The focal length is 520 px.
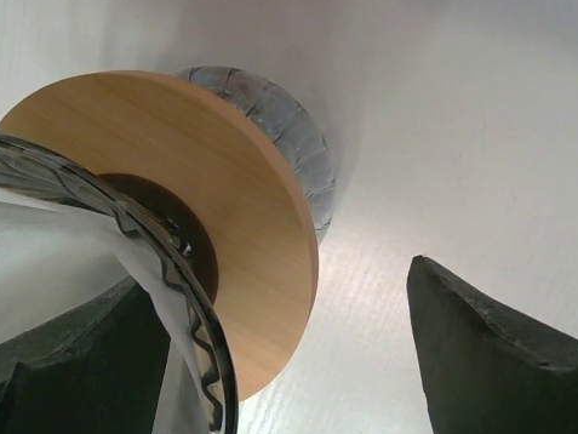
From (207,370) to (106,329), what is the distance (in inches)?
0.89

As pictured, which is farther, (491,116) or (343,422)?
(343,422)

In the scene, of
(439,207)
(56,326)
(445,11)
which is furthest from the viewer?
(439,207)

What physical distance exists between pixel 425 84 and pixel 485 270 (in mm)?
96

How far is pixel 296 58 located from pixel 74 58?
0.118 meters

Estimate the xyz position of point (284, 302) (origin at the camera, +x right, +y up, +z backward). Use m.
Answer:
(-0.001, -0.027, -0.165)

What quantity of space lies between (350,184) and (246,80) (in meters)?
0.071

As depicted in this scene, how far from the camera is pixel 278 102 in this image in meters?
0.234

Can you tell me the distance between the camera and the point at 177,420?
0.116 metres

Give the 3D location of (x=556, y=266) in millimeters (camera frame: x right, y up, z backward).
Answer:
(127, -23, -245)

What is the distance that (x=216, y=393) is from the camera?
106 millimetres

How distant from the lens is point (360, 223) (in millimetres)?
263

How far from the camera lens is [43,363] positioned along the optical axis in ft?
0.250

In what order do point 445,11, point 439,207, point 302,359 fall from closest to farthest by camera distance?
point 445,11 → point 439,207 → point 302,359

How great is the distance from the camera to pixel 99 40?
0.262 metres

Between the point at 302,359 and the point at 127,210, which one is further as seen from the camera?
the point at 302,359

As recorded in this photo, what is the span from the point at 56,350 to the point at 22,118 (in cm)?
10.7

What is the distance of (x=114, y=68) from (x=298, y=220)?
0.163m

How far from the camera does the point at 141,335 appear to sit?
114mm

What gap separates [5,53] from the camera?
27.7 centimetres

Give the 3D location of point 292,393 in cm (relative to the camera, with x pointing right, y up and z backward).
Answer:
(0.2, -10.3, -30.9)

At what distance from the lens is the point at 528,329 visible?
92mm

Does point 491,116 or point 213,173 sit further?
point 491,116
